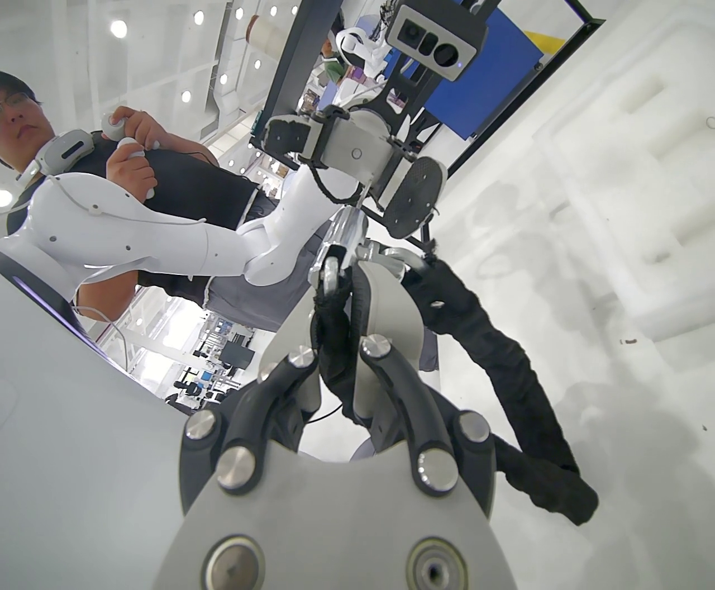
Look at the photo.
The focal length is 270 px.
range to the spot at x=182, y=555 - 0.046m
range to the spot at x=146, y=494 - 0.239m
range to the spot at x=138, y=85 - 3.869m
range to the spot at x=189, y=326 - 4.211m
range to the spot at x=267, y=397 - 0.074m
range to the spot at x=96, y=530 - 0.200m
